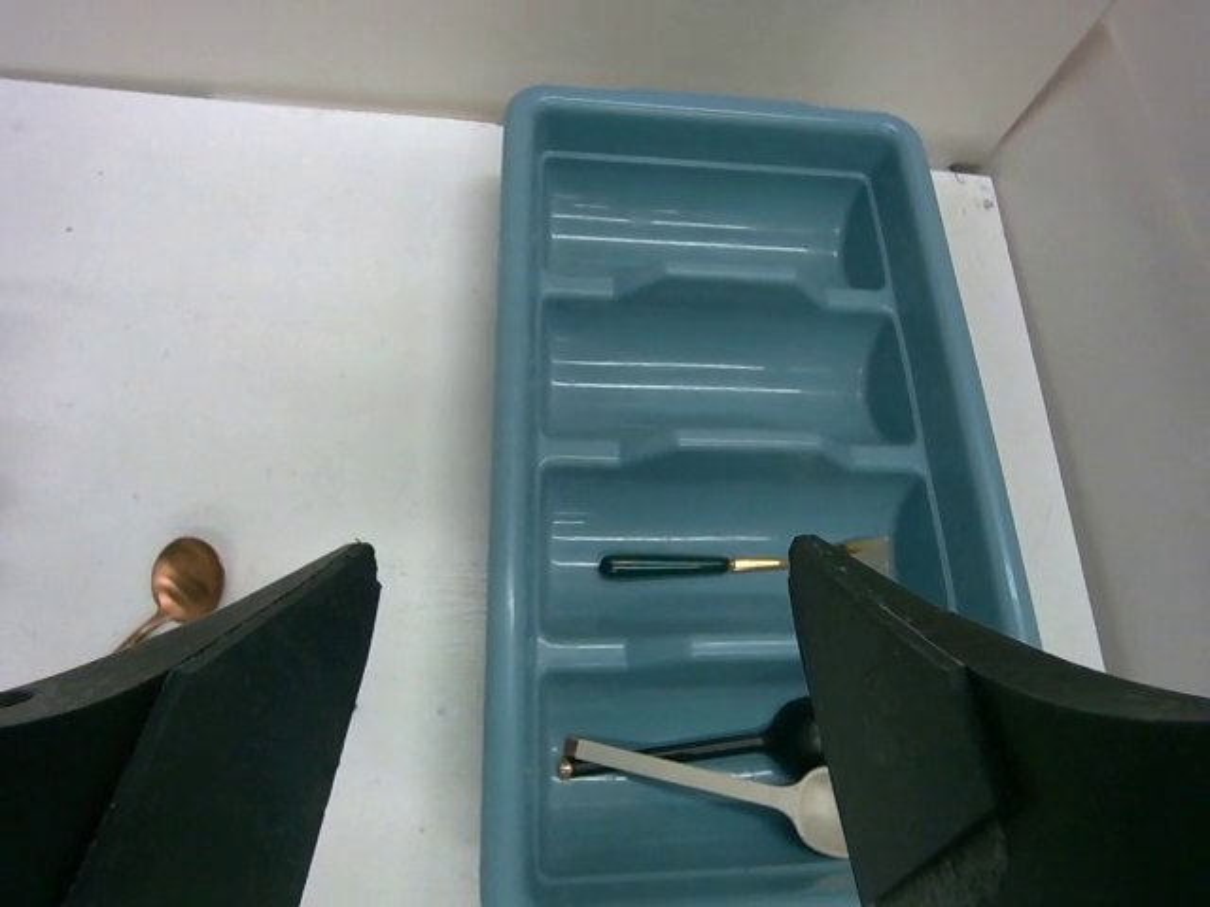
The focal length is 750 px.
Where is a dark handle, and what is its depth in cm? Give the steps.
Location: (619, 565)
Edge pixels: (600, 566), (728, 566)
Size in pixels = 728 - 600 = 128 px
True size ≈ 8.3 cm
Distance from the camera = focal length × true size / size in pixels = 750 × 8.3 / 128 = 48.6 cm
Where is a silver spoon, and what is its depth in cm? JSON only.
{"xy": [808, 802], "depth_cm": 40.0}
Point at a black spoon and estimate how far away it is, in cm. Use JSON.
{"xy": [787, 741], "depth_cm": 43.3}
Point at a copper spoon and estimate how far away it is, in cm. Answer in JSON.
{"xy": [186, 571], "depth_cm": 42.9}
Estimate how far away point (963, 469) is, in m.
0.446
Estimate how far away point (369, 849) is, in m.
0.409
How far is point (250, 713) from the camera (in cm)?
9.6
